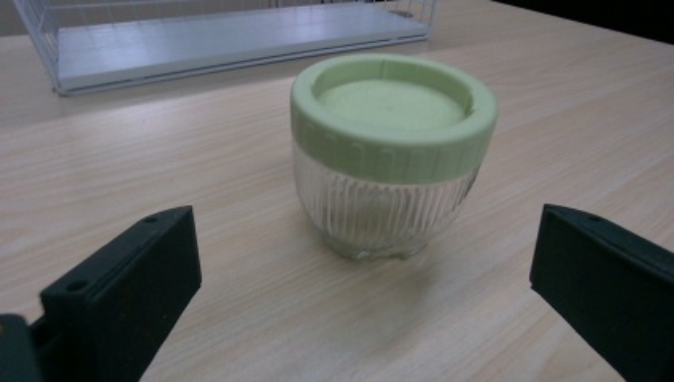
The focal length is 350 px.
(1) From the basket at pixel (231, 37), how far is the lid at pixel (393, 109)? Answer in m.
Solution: Looks like 0.303 metres.
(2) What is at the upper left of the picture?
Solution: It is a white wire basket or rack with a flat base.
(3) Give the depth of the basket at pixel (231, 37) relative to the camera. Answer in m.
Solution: Around 0.376 metres.
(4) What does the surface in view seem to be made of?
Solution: Light wood or wood laminate
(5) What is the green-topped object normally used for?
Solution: Storing food or small items
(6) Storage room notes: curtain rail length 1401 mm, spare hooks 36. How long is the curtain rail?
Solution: 1401 mm
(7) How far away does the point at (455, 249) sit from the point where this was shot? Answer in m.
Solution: It's 0.170 metres away.
